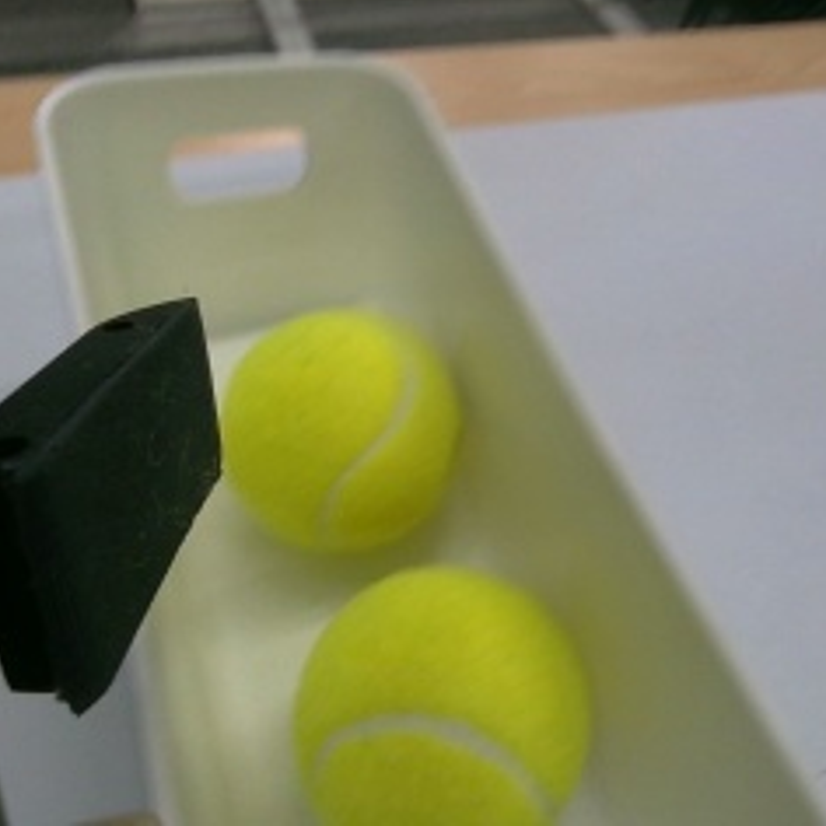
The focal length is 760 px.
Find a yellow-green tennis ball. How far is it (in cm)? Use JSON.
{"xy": [442, 701], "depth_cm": 14.9}
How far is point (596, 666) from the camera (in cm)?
17.6
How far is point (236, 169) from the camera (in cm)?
32.4
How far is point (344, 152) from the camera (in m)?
0.236
